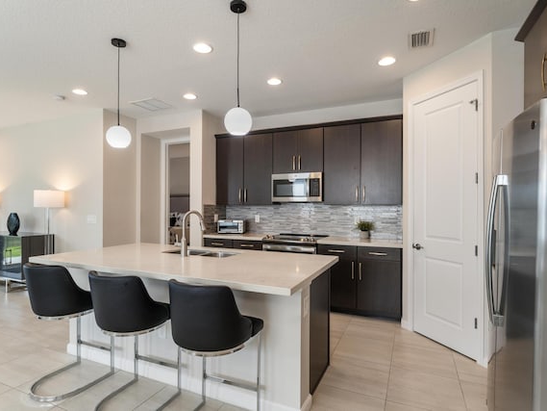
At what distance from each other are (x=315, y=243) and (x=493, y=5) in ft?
8.97

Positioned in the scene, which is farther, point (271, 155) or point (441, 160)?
point (271, 155)

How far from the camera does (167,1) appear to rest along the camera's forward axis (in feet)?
7.03

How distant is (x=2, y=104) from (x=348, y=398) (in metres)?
5.49

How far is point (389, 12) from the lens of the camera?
7.50 ft

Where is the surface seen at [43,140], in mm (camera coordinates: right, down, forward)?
(-3785, -1077, 5162)

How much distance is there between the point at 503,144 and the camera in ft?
5.34

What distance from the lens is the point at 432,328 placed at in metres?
3.09

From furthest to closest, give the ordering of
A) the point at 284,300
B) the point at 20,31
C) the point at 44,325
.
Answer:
the point at 44,325
the point at 20,31
the point at 284,300

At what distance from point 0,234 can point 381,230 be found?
591 centimetres

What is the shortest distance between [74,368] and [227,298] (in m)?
1.86

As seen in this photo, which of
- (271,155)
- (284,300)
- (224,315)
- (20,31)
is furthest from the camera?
(271,155)

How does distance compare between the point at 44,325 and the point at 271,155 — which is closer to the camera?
the point at 44,325

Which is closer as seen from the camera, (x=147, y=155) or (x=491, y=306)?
(x=491, y=306)

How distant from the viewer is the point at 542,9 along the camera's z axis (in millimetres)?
1683

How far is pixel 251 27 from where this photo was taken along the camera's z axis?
8.08 feet

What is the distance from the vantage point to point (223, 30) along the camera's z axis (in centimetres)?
249

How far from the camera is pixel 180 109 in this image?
4.60 meters

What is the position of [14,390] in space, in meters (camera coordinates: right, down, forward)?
(-1.85, 1.32, 2.24)

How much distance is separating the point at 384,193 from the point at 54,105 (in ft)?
15.2

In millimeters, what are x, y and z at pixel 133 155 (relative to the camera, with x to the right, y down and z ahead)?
(-2274, -810, 5083)

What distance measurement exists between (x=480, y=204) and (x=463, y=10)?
1.48m

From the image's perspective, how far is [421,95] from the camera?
10.4 ft
